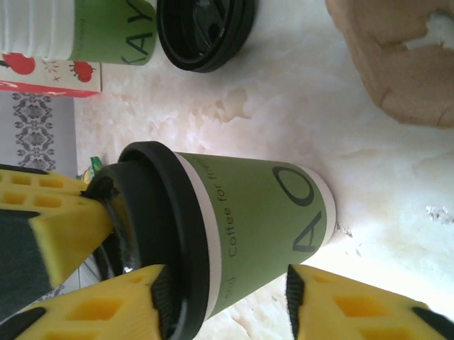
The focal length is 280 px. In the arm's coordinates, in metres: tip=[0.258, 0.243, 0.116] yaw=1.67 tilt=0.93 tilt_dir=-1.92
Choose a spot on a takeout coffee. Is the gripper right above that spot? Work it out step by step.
Takeout coffee: pixel (262, 212)
Going straight down, the gripper lands at: (366, 223)
Offset right in the image: about -0.014 m
Offset up in the image: about 0.015 m
Image right, in the arm's axes = (cos(yaw), sin(yaw)) = (cos(1.67), sin(1.67)) = (-0.099, 0.995)
Image up, in the arm's axes = (-sin(yaw), cos(yaw)) = (-0.995, -0.099)
Move = offset right * image right + offset up * image up = -0.014 * (-0.099, 0.995) + 0.015 * (-0.995, -0.099) = (-0.014, -0.015) m
Target = tip + move = (0.258, 0.243) + (-0.014, -0.015) = (0.244, 0.228) m
Distance to move = sqrt((-0.014)^2 + (-0.015)^2) = 0.021 m
Lined up (within 0.02 m)? 0.021 >= 0.02, so no
